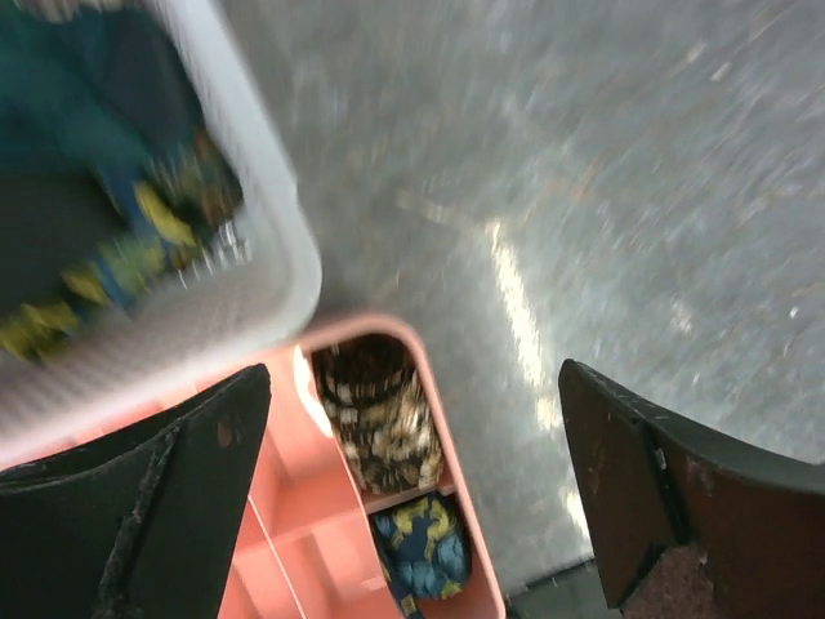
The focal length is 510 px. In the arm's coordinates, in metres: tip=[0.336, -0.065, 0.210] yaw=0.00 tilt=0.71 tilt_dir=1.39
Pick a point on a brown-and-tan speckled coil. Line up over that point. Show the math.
Brown-and-tan speckled coil: at (382, 421)
Going straight down, the gripper lands at: (372, 283)
Error right in the image ≈ -0.002 m
Error up in the image ≈ -0.063 m
Image right, in the arm's axes = (cos(yaw), sin(yaw)) = (cos(0.00), sin(0.00)) = (1.000, 0.000)
Image up, in the arm's axes = (-sin(yaw), cos(yaw)) = (0.000, 1.000)
Move = error right × image right + error up × image up = -0.002 × (1.000, 0.000) + (-0.063) × (0.000, 1.000) = (-0.002, -0.063) m
New position = tip + move = (0.336, -0.065) + (-0.002, -0.063) = (0.334, -0.128) m
Length of the move = √((-0.002)² + (-0.063)²) = 0.063 m
Lined up before the move (within 0.02 m)? 0.063 ≥ 0.02, so no
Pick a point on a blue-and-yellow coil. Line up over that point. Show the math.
Blue-and-yellow coil: at (422, 552)
Going straight down, the gripper lands at: (372, 283)
Error right in the image ≈ 0.023 m
Error up in the image ≈ -0.160 m
Image right, in the arm's axes = (cos(yaw), sin(yaw)) = (cos(0.00), sin(0.00)) = (1.000, 0.000)
Image up, in the arm's axes = (-sin(yaw), cos(yaw)) = (0.000, 1.000)
Move = error right × image right + error up × image up = 0.023 × (1.000, 0.000) + (-0.160) × (0.000, 1.000) = (0.023, -0.160) m
New position = tip + move = (0.336, -0.065) + (0.023, -0.160) = (0.359, -0.225) m
Length of the move = √(0.023² + (-0.160)²) = 0.162 m
Lined up before the move (within 0.02 m)? 0.162 ≥ 0.02, so no
